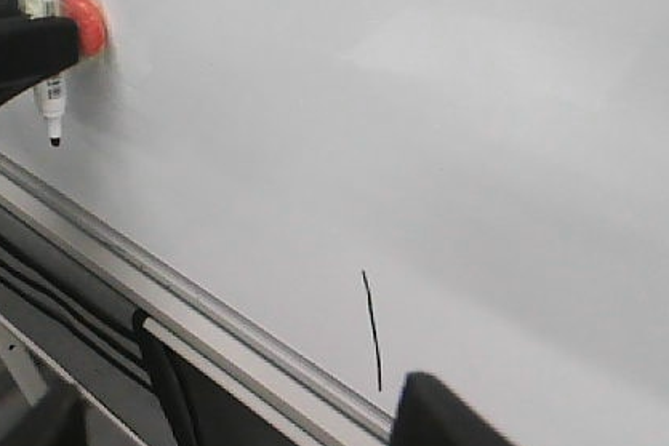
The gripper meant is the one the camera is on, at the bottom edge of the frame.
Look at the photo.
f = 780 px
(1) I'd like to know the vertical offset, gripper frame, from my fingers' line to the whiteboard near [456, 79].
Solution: I'd say 3.0 centimeters up.
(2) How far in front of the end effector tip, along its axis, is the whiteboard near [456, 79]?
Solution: Approximately 12.8 centimeters.
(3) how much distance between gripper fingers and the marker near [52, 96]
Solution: Estimated at 28.0 centimeters.
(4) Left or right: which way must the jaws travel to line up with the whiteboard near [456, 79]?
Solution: Right for the whiteboard near [456, 79].
